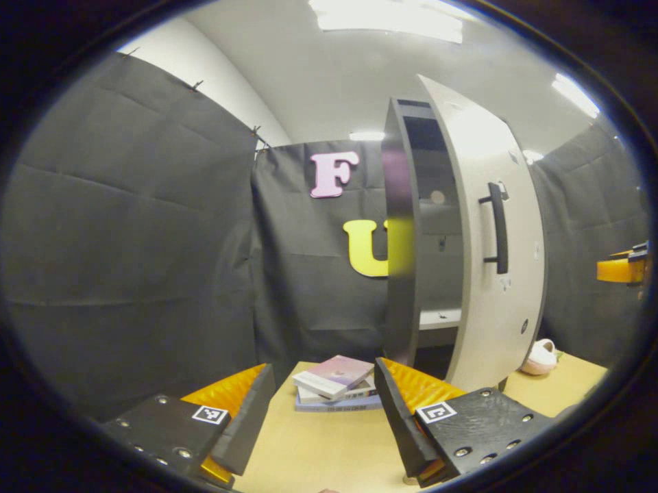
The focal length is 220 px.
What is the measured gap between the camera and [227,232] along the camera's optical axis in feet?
3.282

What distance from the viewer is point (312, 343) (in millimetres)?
1009

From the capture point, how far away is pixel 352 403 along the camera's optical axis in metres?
0.483

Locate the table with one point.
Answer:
(319, 451)

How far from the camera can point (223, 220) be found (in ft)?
3.198

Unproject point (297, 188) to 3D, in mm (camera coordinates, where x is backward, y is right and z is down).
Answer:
(-1270, -190, -398)

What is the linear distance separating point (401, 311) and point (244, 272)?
2.684ft

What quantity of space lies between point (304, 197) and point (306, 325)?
0.811m

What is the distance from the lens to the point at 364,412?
0.465 meters

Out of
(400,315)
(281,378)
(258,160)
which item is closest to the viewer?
(400,315)

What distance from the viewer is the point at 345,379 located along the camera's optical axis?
1.813 feet

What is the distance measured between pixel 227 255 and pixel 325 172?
801 millimetres

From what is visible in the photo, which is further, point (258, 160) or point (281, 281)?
point (258, 160)

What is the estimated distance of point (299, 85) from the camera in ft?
6.339

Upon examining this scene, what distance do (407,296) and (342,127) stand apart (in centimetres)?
327.4

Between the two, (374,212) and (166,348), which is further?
(374,212)

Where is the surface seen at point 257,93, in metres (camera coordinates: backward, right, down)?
(-1.999, -0.866, -2.196)

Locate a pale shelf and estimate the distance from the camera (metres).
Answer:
(440, 317), 0.463 metres

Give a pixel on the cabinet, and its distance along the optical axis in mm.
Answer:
(402, 233), 534 mm

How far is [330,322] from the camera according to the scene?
3.355 ft
